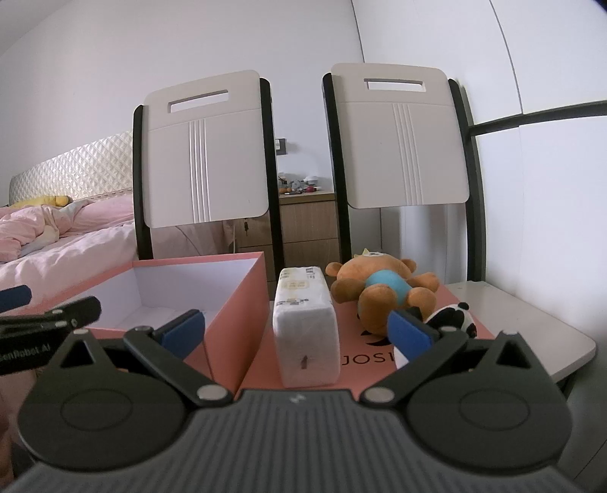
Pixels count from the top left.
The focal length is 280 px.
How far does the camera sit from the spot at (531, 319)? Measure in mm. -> 338 millimeters.
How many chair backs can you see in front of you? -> I can see two chair backs.
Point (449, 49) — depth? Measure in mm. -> 526 millimeters.
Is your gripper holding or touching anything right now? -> My gripper doesn't appear to be holding anything.
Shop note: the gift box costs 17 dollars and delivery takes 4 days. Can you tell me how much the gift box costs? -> 17 dollars
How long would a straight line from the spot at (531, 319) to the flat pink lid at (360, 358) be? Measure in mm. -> 324 millimeters.
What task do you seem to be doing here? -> I seem to be sorting or packing items such as soft toys into an open box.
